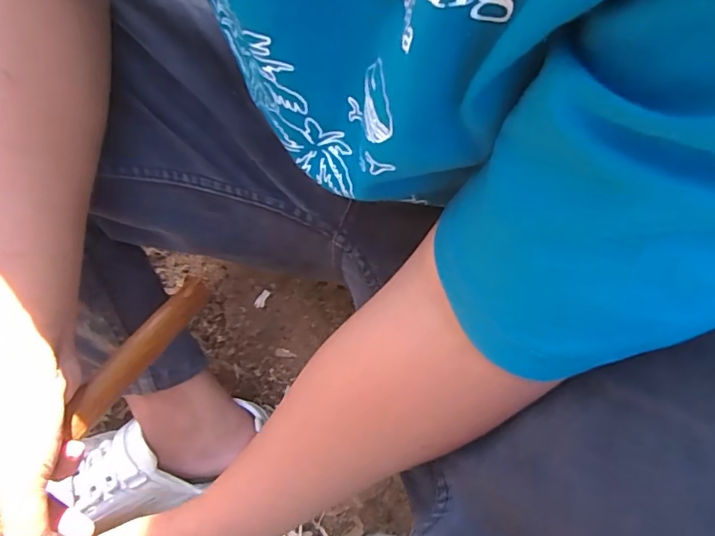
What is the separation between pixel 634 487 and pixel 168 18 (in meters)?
0.368

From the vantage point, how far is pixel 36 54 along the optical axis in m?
0.269

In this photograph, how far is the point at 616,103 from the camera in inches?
5.46

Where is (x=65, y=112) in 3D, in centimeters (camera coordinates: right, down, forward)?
(-16.6, -8.6, 28.4)

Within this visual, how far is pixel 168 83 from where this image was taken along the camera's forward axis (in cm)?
34.9

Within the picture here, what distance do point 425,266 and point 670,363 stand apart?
0.332 ft

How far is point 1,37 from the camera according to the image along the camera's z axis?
0.842 ft

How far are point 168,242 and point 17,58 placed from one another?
0.155 m

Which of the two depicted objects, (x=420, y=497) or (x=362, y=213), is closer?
(x=420, y=497)

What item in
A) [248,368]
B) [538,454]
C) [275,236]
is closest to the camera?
[538,454]

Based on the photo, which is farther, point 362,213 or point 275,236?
point 275,236

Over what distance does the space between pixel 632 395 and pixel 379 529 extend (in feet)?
1.361

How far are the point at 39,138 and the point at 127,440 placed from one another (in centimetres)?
29.2

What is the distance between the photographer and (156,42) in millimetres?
345

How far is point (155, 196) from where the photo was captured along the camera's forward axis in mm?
362

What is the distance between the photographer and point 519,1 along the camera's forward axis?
162 mm

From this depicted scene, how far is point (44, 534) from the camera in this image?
25.8 centimetres

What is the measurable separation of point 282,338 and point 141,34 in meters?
0.328

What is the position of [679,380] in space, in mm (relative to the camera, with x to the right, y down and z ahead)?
(114, 42, 194)

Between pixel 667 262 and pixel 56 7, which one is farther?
pixel 56 7

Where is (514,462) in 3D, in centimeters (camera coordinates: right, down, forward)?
(6.4, 8.3, 21.5)

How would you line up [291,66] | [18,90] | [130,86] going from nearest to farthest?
[291,66] < [18,90] < [130,86]

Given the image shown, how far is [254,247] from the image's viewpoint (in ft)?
1.316
